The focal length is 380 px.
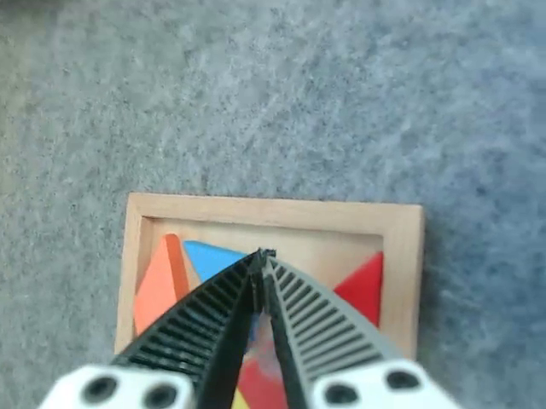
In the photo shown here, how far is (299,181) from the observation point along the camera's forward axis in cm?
13.8

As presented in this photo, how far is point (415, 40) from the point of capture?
0.12 meters

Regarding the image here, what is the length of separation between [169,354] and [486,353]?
0.08 m

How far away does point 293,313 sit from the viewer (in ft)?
0.30

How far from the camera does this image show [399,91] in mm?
122

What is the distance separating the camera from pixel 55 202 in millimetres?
211

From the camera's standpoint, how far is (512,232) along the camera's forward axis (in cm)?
10.5

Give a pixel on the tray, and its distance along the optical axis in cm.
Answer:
(273, 210), 13.6 cm

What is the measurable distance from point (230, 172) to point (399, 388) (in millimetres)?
103

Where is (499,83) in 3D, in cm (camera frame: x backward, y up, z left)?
(-10.8, 3.4, -6.4)

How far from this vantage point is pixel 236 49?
156mm

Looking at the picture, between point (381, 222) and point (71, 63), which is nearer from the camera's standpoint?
point (381, 222)

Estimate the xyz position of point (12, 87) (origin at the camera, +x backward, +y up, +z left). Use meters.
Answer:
(-0.245, 0.075, 0.165)

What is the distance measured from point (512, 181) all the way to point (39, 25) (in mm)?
264

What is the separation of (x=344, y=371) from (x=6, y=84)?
10.92 inches

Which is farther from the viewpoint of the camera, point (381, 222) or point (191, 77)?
point (191, 77)

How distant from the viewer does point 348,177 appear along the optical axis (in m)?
0.13

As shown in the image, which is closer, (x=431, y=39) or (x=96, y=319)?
(x=431, y=39)

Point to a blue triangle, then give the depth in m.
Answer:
(211,257), 0.145 m
